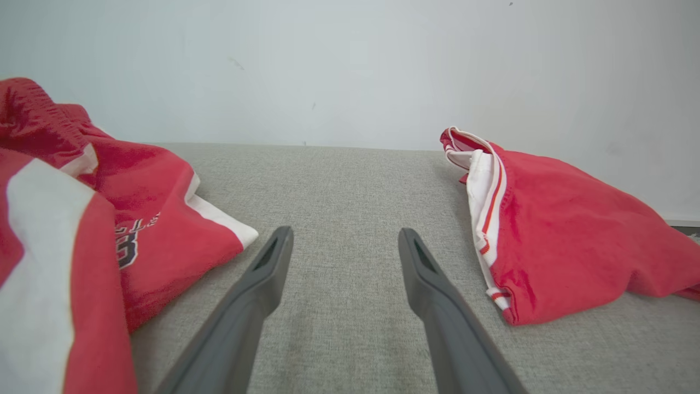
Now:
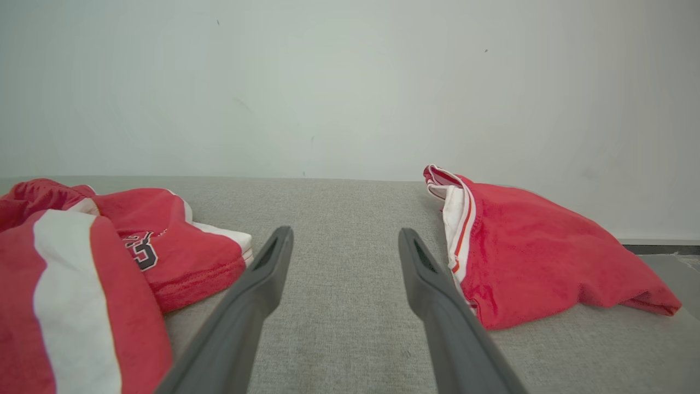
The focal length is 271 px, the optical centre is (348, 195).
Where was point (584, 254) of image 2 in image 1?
[633, 234]
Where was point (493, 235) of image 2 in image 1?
[526, 209]
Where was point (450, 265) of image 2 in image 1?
[478, 244]
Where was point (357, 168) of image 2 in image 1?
[362, 138]
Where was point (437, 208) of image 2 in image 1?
[455, 179]
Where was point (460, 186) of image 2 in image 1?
[488, 151]
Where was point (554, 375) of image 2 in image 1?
[604, 381]
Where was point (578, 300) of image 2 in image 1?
[626, 288]
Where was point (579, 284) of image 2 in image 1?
[631, 269]
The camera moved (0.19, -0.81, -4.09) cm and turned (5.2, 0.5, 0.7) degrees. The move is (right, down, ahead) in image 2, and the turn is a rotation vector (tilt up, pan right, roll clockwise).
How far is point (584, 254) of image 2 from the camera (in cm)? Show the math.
In image 1: (633, 234)
Lens distortion: too large to triangulate
Depth ≈ 22.9 cm
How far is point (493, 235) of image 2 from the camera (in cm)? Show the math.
In image 1: (526, 209)
Lens distortion: small
With the camera's turn undone = (526, 209) rotated by (-5.2, -0.5, -0.7) degrees = (524, 232)
Parallax in x = 524 - 493 = 31 px
Pixels from centre = 524 - 348 = 176 px
Depth = (focal length × move right - pixels from centre × move ahead) / parallax = (271 × 0.19 - 176 × (-4.09)) / 31 = (51.49 - (-719.84)) / 31 = 771.33 / 31 = 24.9 cm
